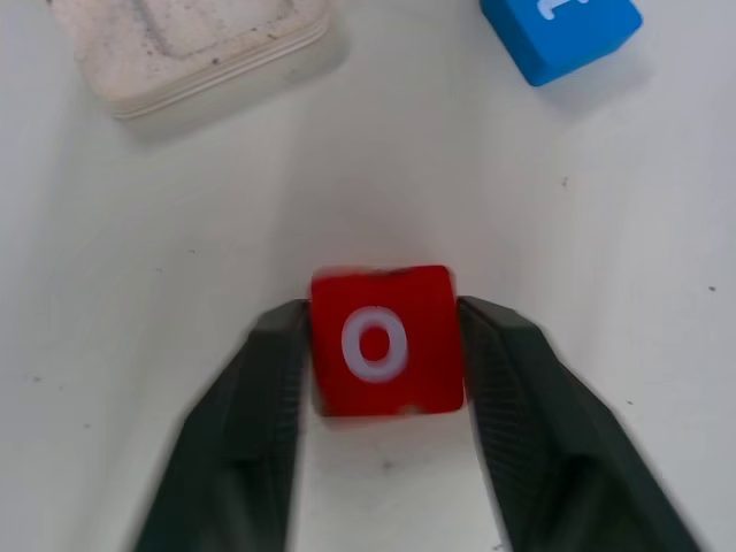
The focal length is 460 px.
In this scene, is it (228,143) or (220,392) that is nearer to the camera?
(220,392)

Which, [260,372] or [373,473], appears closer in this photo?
[260,372]

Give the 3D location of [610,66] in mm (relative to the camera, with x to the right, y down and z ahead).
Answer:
(68, -57, 123)

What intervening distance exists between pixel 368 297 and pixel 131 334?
0.195ft

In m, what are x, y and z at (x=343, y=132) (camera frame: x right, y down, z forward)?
(-0.005, -0.037, 0.117)

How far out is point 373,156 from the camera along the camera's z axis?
11.7 cm

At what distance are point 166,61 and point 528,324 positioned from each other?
0.103m

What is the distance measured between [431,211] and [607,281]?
48mm

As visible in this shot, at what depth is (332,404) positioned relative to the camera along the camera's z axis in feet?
0.310

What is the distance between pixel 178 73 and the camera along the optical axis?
0.363 feet

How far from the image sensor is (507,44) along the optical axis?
0.394ft

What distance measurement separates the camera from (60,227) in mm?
113

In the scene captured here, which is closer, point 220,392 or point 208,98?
point 220,392

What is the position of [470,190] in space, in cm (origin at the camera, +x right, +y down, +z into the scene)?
(2.8, -2.2, 11.7)

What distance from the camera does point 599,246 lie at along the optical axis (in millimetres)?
116

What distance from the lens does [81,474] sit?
0.105m

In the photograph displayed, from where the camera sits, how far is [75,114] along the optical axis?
0.115 meters

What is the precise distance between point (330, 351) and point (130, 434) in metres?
0.054

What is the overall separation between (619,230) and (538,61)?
48 millimetres

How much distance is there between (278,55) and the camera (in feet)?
0.383

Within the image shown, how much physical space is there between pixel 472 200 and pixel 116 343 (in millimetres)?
95
